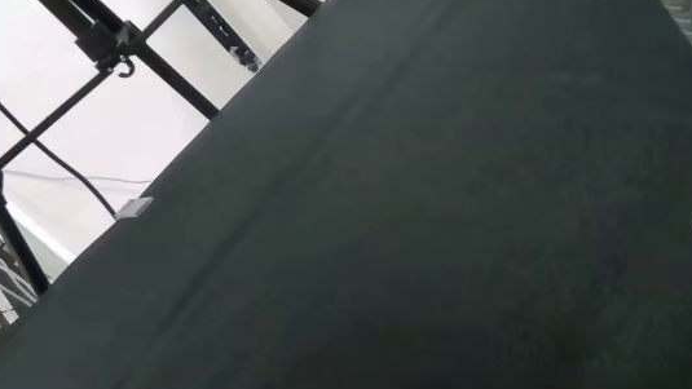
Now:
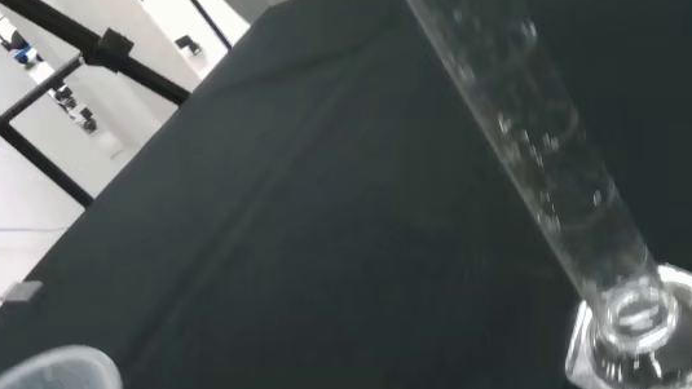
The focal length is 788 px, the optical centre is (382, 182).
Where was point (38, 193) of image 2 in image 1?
hidden
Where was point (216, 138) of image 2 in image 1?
[338, 40]
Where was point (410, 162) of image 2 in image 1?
[551, 24]
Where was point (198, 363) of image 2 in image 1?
[275, 272]
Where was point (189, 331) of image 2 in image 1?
[273, 237]
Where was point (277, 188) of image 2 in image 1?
[390, 77]
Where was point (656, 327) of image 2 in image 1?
out of view
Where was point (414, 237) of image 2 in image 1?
[546, 108]
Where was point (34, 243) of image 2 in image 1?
hidden
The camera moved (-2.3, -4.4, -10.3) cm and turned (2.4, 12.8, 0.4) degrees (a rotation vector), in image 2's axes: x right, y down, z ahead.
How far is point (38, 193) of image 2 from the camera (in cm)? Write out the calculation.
Match in image 1: hidden, so can't triangulate
Depth ≈ 232.4 cm
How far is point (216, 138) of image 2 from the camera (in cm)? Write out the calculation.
Match in image 1: (338, 40)
Lens distortion: small
Without the rotation = (338, 40) rotated by (-2.4, -12.8, -0.4) degrees = (156, 70)
Disparity in y = 70 - 138 = -68 px
Pixels from centre = 70 - 182 = -112 px
Depth = (focal length * move down - pixels from centre * move ahead) / disparity = (788 * (-4.4) - (-112) * (-10.3)) / (-68) = (-3467.2 - 1153.6) / (-68) = -4620.8 / (-68) = 68.0 cm
